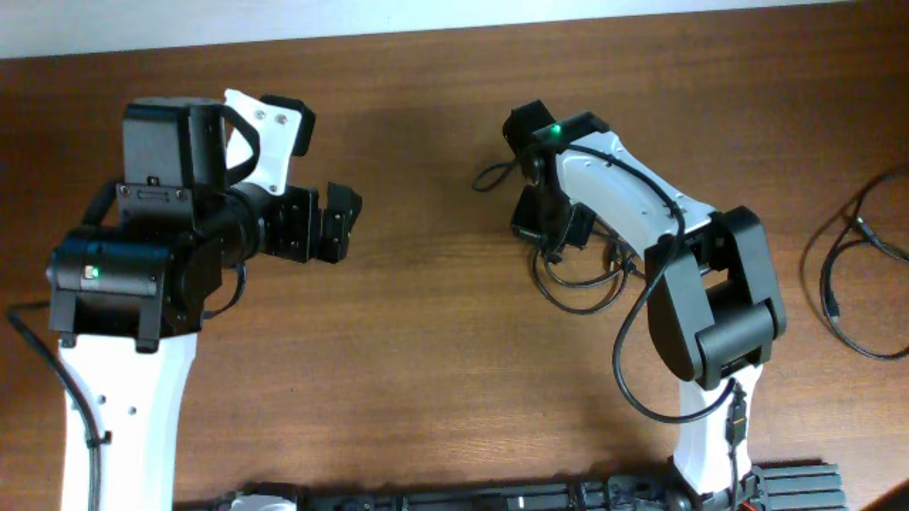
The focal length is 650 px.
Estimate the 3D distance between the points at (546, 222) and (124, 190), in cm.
50.1
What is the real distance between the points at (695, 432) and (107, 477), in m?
0.501
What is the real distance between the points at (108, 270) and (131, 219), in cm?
6.1
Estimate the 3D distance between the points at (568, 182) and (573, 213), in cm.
13.0
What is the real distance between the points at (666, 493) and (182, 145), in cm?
60.8
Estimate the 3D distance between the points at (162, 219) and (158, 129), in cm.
5.7
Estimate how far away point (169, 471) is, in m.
0.406
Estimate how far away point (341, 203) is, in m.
0.544
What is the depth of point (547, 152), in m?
0.667
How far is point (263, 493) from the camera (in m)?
0.683
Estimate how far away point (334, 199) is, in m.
0.545
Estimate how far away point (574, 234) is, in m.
0.823
